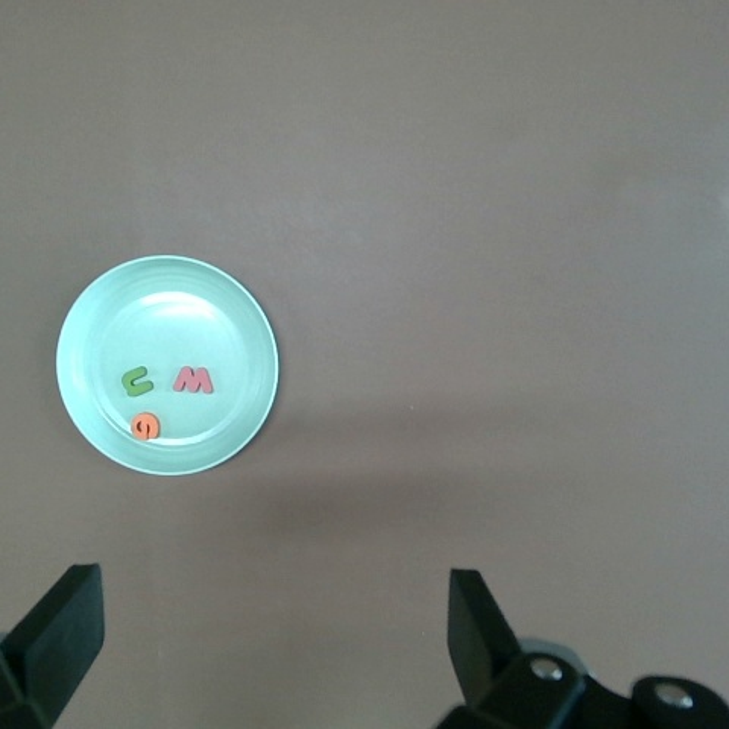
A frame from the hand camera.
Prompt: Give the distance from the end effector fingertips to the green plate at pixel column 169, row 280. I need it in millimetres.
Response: 416 mm.

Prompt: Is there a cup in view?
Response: No, there is no cup in view.

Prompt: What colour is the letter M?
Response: Pinkish red

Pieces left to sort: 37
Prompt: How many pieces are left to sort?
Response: There are 37 pieces left to sort.

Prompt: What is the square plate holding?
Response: The plate is round, not square, and it holds three small character-shaped pieces.

